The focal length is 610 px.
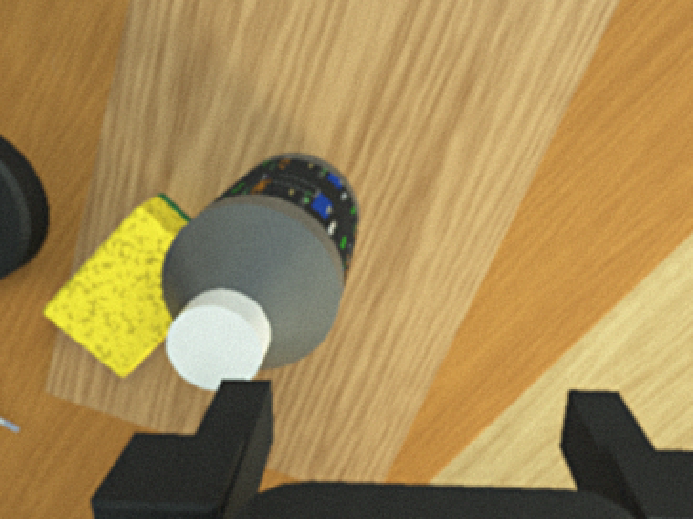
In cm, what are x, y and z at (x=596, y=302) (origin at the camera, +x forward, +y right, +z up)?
(33.6, 14.2, -2.4)

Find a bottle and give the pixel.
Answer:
[260,269]

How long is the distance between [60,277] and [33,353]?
58mm

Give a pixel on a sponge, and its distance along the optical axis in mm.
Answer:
[123, 289], 323 mm

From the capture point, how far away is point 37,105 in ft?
1.081

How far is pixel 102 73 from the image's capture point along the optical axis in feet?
1.050

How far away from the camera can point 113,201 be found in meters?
0.342

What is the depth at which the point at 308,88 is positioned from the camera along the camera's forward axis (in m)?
0.310

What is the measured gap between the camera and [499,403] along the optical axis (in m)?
0.365

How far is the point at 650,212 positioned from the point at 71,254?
1.061ft

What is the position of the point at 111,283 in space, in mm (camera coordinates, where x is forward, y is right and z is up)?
(322, -121, -13)

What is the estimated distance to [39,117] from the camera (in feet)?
1.087

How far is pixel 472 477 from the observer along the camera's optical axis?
1234 millimetres

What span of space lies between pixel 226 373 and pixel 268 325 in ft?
0.066

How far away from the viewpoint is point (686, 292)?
1053 mm
